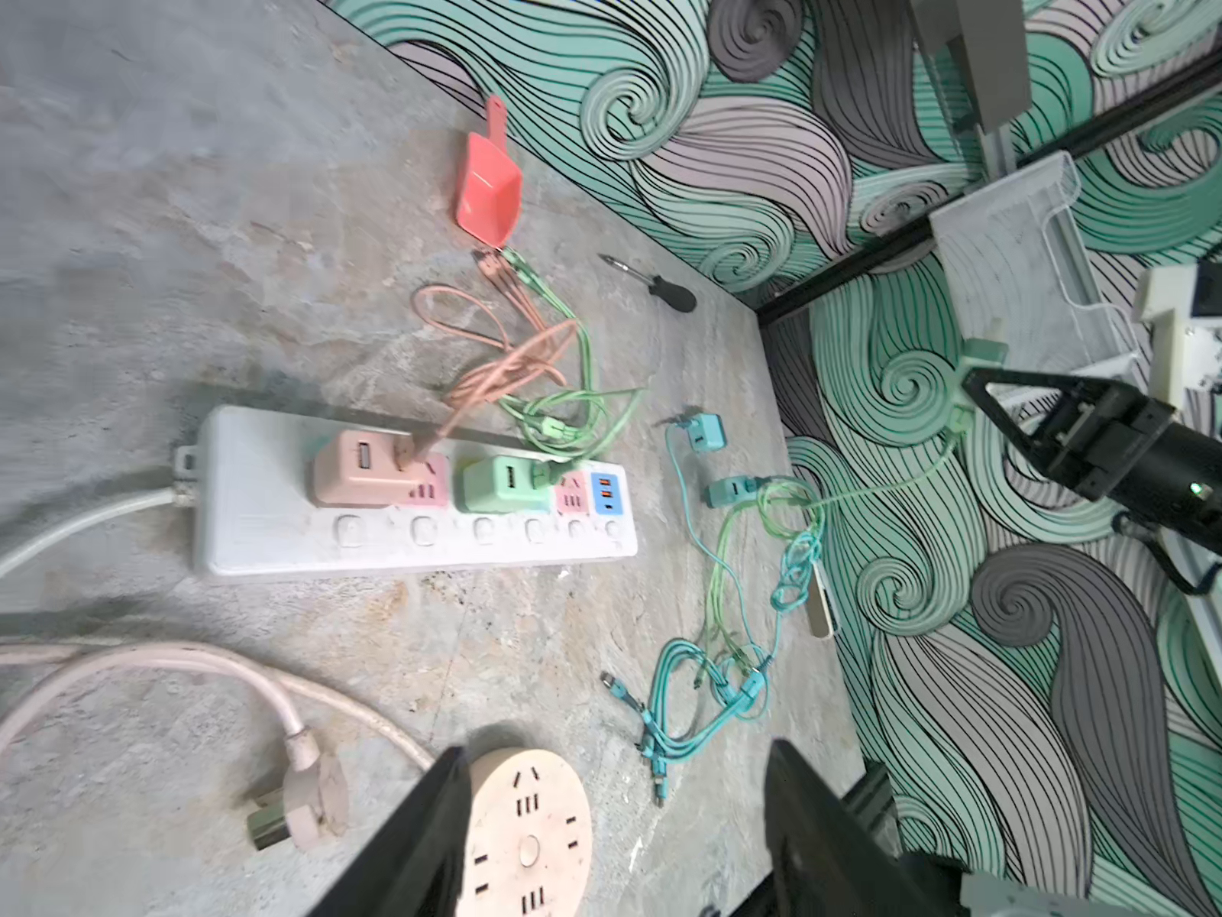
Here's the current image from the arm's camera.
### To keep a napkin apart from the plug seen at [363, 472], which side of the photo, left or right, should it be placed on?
Right.

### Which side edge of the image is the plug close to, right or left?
Left.

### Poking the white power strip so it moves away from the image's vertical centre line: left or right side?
Right.

